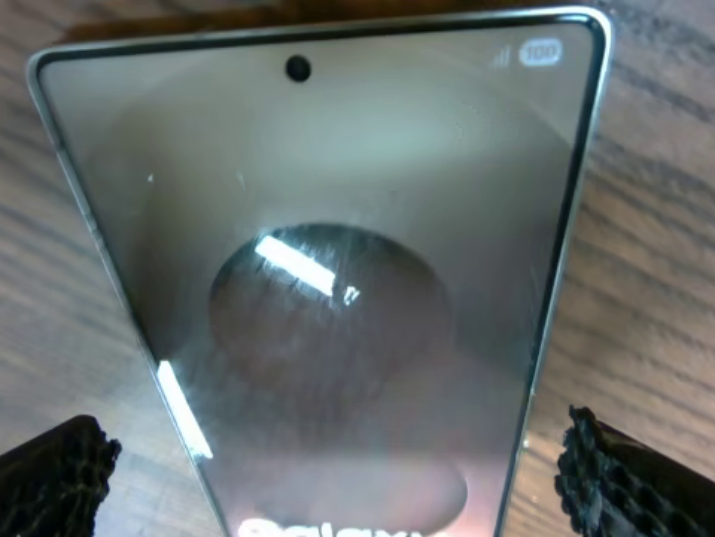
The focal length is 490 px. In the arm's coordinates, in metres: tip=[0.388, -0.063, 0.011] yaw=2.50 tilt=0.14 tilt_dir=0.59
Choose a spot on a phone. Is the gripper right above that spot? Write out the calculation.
Phone: at (323, 170)
Spot straight below the gripper: (338, 387)
Gap right in the picture: about -0.003 m
Gap up in the picture: about 0.050 m
Picture right, in the arm's axes = (cos(yaw), sin(yaw)) = (cos(2.50), sin(2.50)) = (-0.801, 0.598)
Picture up, in the arm's axes = (-sin(yaw), cos(yaw)) = (-0.598, -0.801)
Move = gap right * picture right + gap up * picture up = -0.003 * (-0.801, 0.598) + 0.050 * (-0.598, -0.801) = (-0.027, -0.042) m
Goal = tip + move = (0.388, -0.063) + (-0.027, -0.042) = (0.361, -0.105) m
Length of the move = sqrt((-0.027)^2 + (-0.042)^2) = 0.050 m
Lined up (within 0.02 m)? 0.050 >= 0.02, so no
